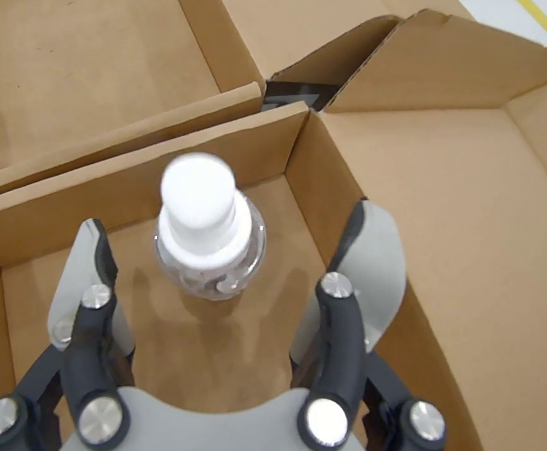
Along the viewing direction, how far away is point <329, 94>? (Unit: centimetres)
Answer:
About 16.8 cm
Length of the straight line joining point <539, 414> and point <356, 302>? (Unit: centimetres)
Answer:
About 13.2 cm
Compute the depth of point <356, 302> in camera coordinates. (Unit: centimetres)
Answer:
About 8.8 cm
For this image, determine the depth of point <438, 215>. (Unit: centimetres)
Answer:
About 16.4 cm
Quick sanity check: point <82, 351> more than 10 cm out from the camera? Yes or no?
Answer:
No
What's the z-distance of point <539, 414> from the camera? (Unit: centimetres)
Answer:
About 14.5 cm
